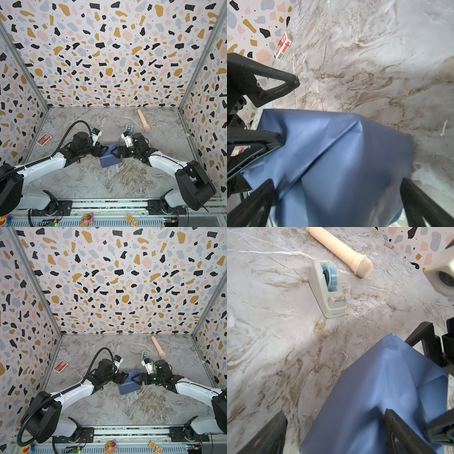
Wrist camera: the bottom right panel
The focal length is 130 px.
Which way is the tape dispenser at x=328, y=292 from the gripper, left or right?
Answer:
left
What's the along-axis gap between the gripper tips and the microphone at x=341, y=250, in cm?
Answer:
37.0cm
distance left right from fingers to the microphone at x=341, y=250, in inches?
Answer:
0.9in right
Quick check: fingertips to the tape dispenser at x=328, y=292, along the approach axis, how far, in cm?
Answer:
22.8cm
